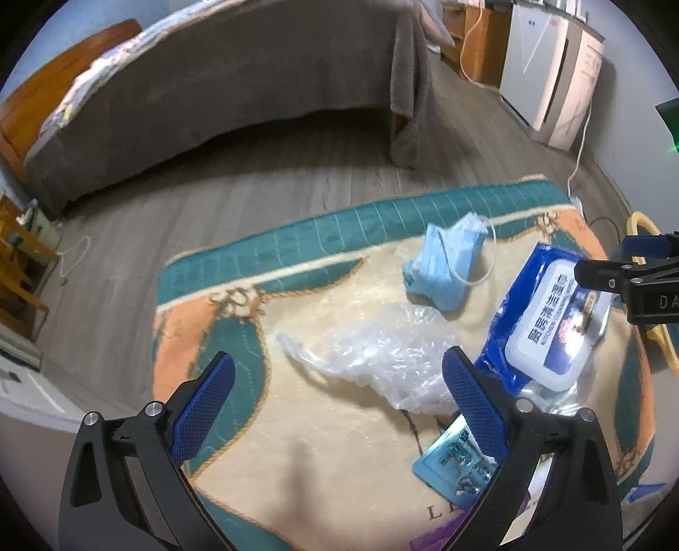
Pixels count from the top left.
From the grey cover near (233, 93) to the blue face mask near (446, 263) it is 0.656 meters.
The z-distance from the camera to the small light-blue wrapper near (454, 462) is 0.135 meters.
The distance from the camera to the blue face mask near (446, 263) comes out to 0.183 meters.
Relative to the camera, the patterned cloth-covered table near (296, 237) sits at a depth of 0.231 meters.
